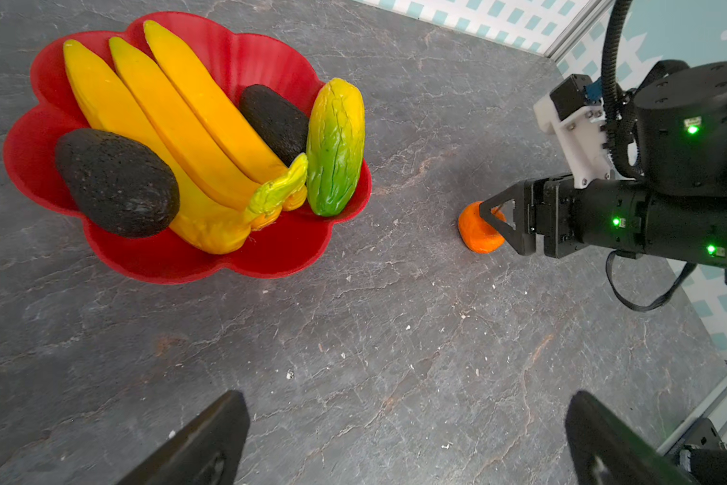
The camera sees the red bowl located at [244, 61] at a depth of 33 centimeters.
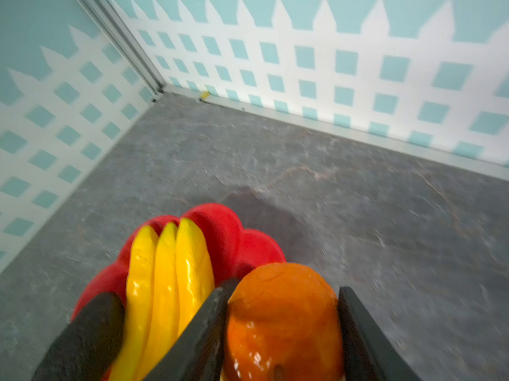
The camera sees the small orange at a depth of 7 centimeters.
